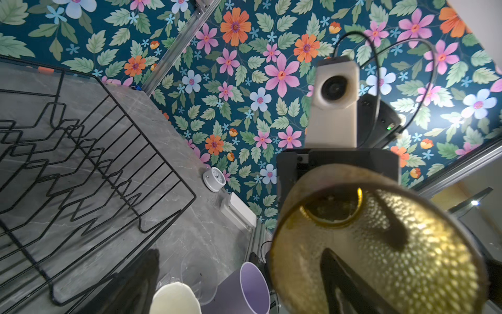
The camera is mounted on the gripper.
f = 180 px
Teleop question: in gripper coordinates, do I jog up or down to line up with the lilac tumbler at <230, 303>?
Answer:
Down.
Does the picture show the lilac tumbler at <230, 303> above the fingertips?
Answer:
No.
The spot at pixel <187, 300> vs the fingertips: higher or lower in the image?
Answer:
Lower.
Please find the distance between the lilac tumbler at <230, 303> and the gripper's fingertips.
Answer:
About 31.7cm.
